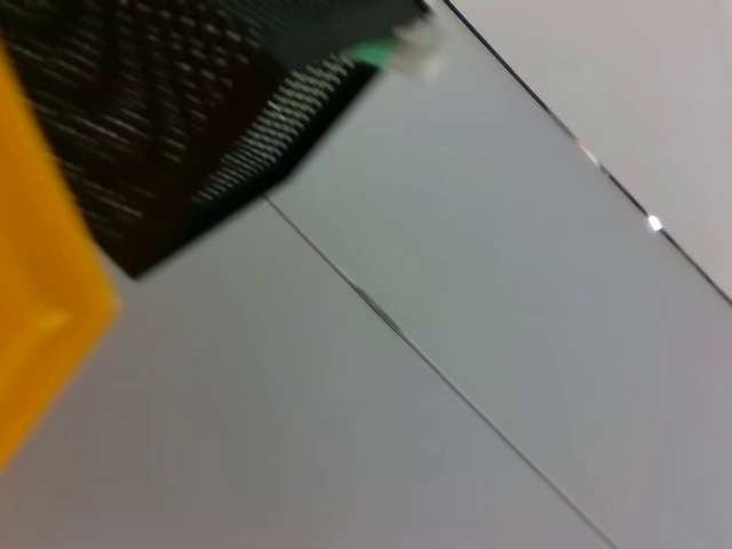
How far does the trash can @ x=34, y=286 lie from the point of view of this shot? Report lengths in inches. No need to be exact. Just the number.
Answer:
4
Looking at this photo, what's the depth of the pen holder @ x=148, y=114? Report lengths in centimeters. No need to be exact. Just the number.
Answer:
14
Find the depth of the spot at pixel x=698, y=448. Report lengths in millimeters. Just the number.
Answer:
623
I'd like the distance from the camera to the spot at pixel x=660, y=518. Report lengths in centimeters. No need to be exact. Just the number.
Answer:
55
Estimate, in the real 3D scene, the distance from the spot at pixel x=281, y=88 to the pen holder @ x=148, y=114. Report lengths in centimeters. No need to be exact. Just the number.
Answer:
3
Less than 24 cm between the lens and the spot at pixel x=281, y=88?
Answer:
Yep
